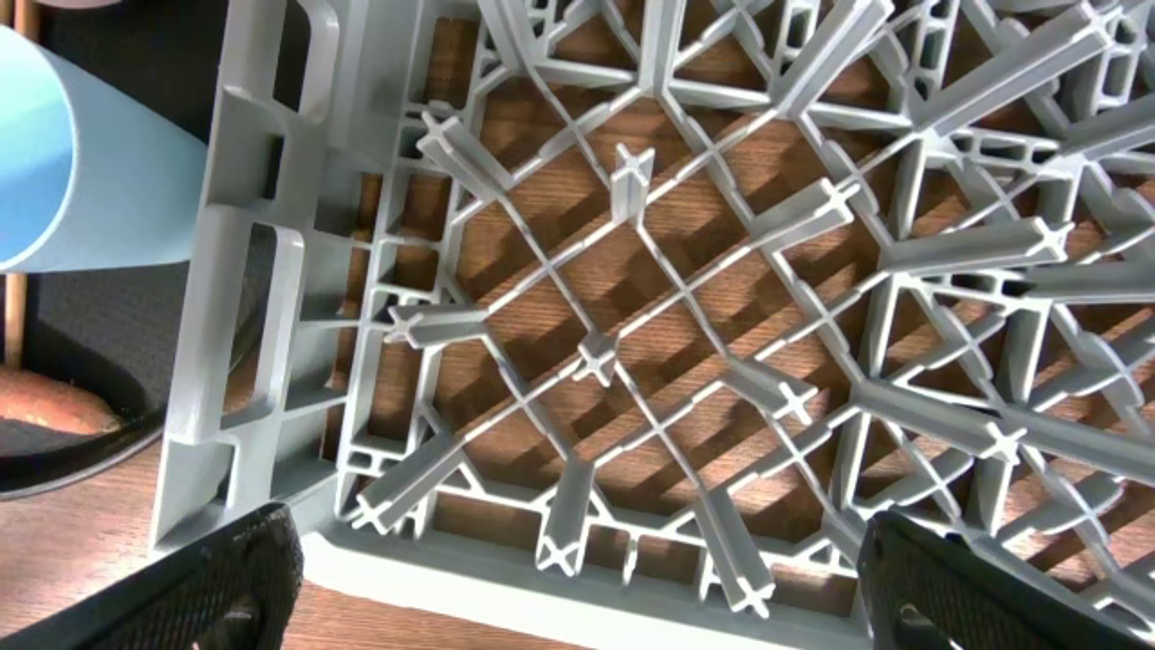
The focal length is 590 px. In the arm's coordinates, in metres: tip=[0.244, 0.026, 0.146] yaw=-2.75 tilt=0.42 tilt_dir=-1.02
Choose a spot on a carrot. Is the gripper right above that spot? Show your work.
Carrot: at (46, 407)
Spot straight below the gripper: (600, 399)
Error right in the picture ≈ -0.248 m
Error up in the picture ≈ -0.006 m
Picture right, in the arm's axes = (cos(yaw), sin(yaw)) = (cos(-2.75), sin(-2.75)) = (-0.924, -0.382)
Picture up, in the arm's axes = (-sin(yaw), cos(yaw)) = (0.382, -0.924)
Move = error right × picture right + error up × picture up = -0.248 × (-0.924, -0.382) + (-0.006) × (0.382, -0.924) = (0.227, 0.100) m
Target = tip + move = (0.244, 0.026) + (0.227, 0.100) = (0.471, 0.126) m
Length of the move = √(0.227² + 0.100²) = 0.248 m
Lined up (within 0.02 m)? 0.248 ≥ 0.02, so no
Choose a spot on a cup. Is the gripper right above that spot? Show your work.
Cup: at (74, 172)
Spot straight below the gripper: (600, 399)
Error right in the picture ≈ -0.157 m
Error up in the picture ≈ 0.079 m
Picture right, in the arm's axes = (cos(yaw), sin(yaw)) = (cos(-2.75), sin(-2.75)) = (-0.924, -0.382)
Picture up, in the arm's axes = (-sin(yaw), cos(yaw)) = (0.382, -0.924)
Move = error right × picture right + error up × picture up = -0.157 × (-0.924, -0.382) + 0.079 × (0.382, -0.924) = (0.175, -0.013) m
Target = tip + move = (0.244, 0.026) + (0.175, -0.013) = (0.419, 0.013) m
Length of the move = √(0.175² + (-0.013)²) = 0.175 m
Lined up (within 0.02 m)? 0.175 ≥ 0.02, so no
